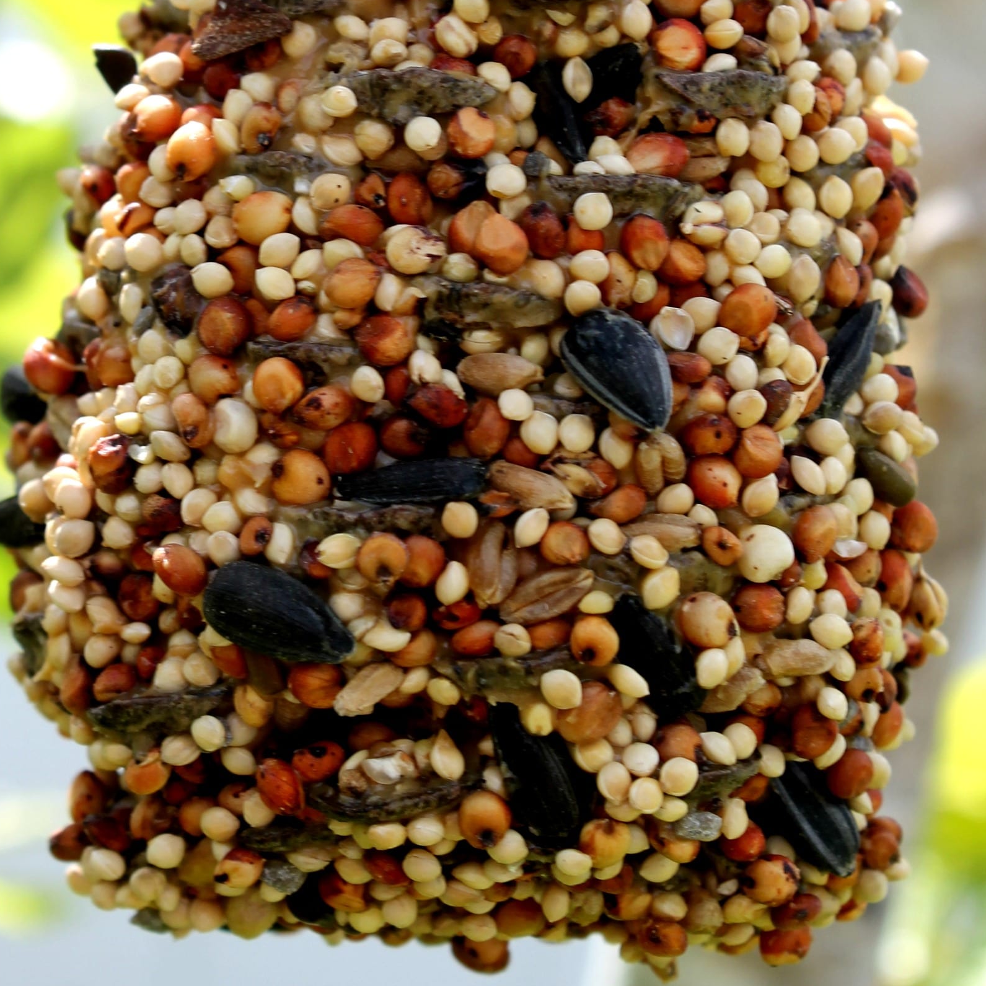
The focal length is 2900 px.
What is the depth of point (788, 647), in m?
0.204
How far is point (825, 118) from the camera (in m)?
0.209
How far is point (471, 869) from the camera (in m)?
0.204
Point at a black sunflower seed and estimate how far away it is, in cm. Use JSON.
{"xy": [274, 614], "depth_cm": 19.6}
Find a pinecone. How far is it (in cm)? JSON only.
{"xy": [490, 370], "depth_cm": 19.9}
